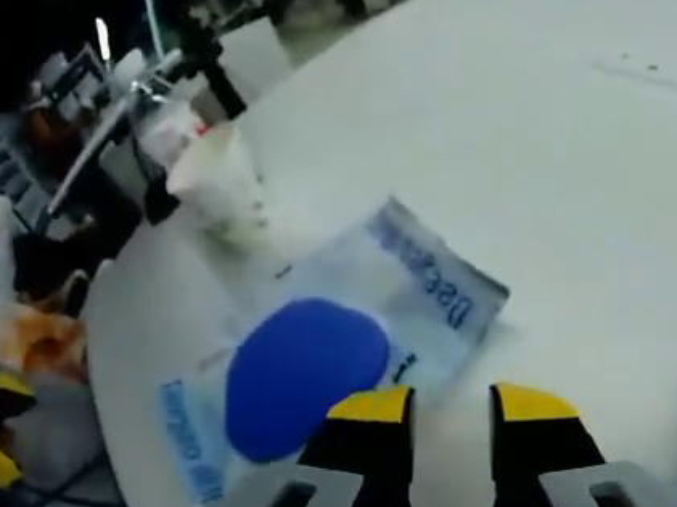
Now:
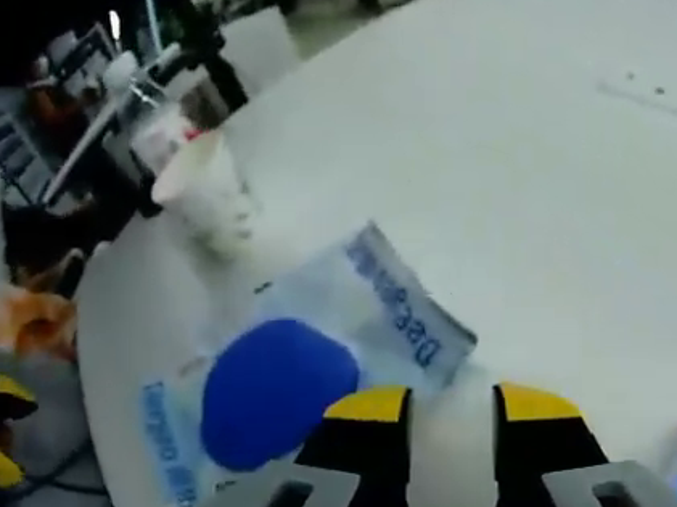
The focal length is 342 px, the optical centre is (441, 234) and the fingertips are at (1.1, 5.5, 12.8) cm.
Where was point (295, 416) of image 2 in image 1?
[321, 398]
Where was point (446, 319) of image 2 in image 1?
[477, 276]
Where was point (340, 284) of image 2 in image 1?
[363, 260]
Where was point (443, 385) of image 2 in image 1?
[476, 342]
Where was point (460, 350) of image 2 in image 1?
[492, 305]
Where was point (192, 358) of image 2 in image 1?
[212, 350]
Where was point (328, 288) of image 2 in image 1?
[352, 266]
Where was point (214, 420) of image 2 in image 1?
[238, 412]
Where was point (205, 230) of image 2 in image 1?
[221, 221]
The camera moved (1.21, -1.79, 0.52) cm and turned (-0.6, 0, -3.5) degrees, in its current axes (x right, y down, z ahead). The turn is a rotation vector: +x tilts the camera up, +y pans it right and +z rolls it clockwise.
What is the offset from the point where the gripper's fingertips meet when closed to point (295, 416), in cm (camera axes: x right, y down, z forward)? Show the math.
Match in image 1: (321, 398)
Lens distortion: too large to triangulate
Depth ≈ 13.7 cm
Right of the camera ≈ -7.0 cm
Down from the camera ≈ 8.8 cm
Offset = (right, down, depth) − fingertips = (-7.0, 8.8, 13.7) − (1.1, 5.5, 12.8) = (-8.1, 3.3, 0.9) cm
Between the fingers? no
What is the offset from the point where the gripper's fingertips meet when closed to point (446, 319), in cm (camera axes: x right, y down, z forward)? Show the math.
Match in image 1: (477, 276)
Lens distortion: small
Corrected for the turn = (477, 276) rotated by (0.6, 0, 3.5) degrees = (474, 274)
Disparity in y = 274 − 319 = -45 px
Pixels from centre = 274 − 234 = 40 px
Depth = (focal length × move down − pixels from centre × move ahead) / disparity = (342 × (-1.79) − 40 × 0.52) / (-45) = (-612.18 − 20.8) / (-45) = -632.98 / (-45) = 14.1 cm
Right of the camera = (x − centre x) × depth / focal length = (446 − 441) × 14.1 / 342 = 0.2 cm
Down from the camera = (y − centre y) × depth / focal length = (319 − 234) × 14.1 / 342 = 3.5 cm
Offset = (right, down, depth) − fingertips = (0.2, 3.5, 14.1) − (1.1, 5.5, 12.8) = (-0.9, -2.0, 1.3) cm
Between the fingers? no
